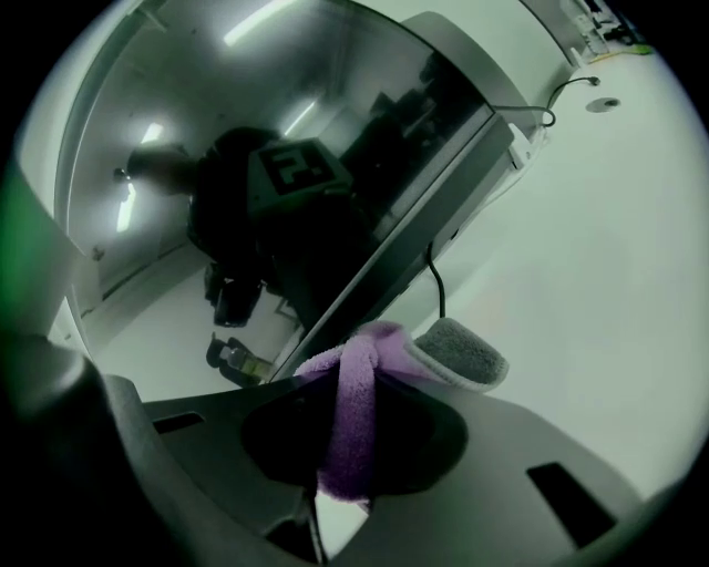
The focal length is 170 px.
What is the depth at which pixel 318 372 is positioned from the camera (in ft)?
0.310

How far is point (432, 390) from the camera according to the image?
2.70 inches

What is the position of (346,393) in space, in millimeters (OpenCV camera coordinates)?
(-6, 63, 88)

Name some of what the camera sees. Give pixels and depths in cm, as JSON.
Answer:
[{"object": "purple cloth", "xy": [357, 415], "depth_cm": 8.0}]

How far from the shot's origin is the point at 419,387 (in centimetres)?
7.4

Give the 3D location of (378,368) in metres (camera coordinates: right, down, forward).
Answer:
(0.014, 0.054, 0.102)

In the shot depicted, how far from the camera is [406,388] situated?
2.93 inches

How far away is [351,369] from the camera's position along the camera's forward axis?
0.096 m

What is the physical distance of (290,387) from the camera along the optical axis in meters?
0.065

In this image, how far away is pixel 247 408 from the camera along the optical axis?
4.2cm

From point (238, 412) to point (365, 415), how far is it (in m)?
0.068

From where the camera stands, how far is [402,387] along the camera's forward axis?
0.248 feet
